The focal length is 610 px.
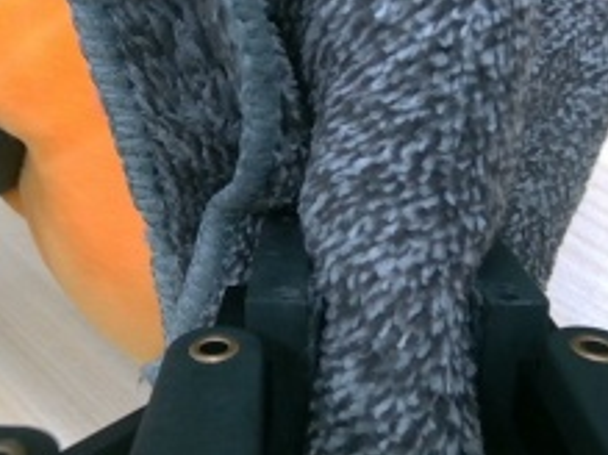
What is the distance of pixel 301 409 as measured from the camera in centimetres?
7.5

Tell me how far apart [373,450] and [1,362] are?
0.190 m

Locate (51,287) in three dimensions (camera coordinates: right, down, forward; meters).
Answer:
(-0.095, 0.022, 0.229)

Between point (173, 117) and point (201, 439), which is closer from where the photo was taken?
point (201, 439)

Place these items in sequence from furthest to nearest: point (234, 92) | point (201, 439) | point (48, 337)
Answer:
point (48, 337) → point (234, 92) → point (201, 439)

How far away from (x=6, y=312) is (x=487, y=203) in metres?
0.205

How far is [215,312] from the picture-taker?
95 mm

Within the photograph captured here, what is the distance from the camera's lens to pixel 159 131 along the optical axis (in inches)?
3.45

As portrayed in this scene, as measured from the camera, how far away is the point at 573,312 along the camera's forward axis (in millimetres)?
201

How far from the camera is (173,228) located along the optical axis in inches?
3.75

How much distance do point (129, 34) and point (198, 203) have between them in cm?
2.7

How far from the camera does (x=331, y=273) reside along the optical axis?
0.076 meters

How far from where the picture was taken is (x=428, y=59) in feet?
0.231

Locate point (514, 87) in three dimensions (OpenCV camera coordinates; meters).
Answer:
(0.026, -0.017, 0.072)

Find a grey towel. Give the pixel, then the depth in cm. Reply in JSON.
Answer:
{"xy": [398, 90], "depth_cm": 7.2}

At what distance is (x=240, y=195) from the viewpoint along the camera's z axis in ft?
0.291

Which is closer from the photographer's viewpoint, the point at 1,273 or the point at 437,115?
the point at 437,115

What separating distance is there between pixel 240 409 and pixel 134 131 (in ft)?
0.148
